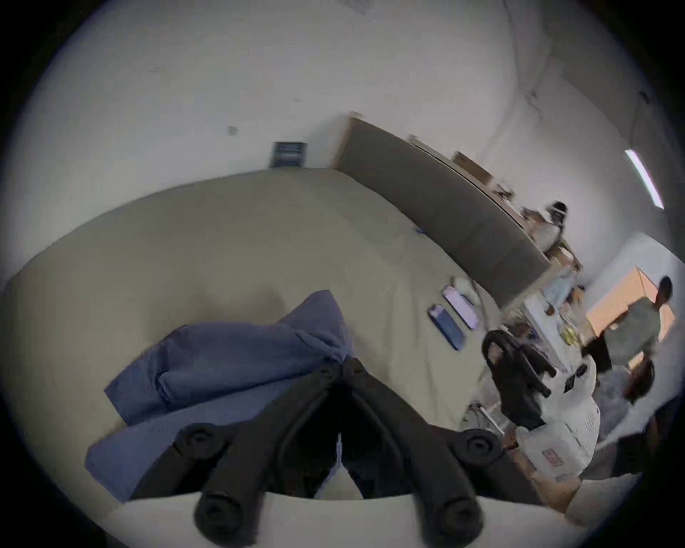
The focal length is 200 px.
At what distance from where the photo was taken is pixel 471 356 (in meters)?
0.492

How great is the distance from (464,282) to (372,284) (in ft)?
1.253

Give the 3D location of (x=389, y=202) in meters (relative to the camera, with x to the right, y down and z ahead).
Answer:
(0.209, -0.324, 0.857)

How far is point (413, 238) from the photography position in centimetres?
73.0

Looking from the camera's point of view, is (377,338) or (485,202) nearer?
(377,338)

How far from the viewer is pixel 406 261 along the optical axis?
63.7 cm

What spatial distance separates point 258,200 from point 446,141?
7.210 feet

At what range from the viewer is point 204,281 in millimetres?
374

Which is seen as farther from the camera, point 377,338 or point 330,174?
point 330,174

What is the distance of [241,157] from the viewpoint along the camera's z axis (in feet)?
2.372

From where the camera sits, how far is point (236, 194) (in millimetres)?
609

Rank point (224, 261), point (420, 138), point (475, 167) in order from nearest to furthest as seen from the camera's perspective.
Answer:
point (224, 261)
point (420, 138)
point (475, 167)

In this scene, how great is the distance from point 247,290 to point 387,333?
0.330 m

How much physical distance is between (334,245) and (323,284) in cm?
15.0

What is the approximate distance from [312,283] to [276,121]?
77.1 cm

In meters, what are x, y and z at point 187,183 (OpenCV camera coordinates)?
(-0.642, -0.376, 0.616)

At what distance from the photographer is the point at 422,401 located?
1.208ft

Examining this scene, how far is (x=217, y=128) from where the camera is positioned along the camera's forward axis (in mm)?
549

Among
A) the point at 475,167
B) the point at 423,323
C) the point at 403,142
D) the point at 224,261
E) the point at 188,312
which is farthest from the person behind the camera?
the point at 475,167

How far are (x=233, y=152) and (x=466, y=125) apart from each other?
249.7 cm

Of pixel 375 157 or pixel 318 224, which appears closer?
pixel 318 224

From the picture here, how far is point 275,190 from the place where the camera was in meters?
0.687

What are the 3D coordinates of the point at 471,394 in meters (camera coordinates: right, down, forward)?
(0.352, 0.326, 0.418)
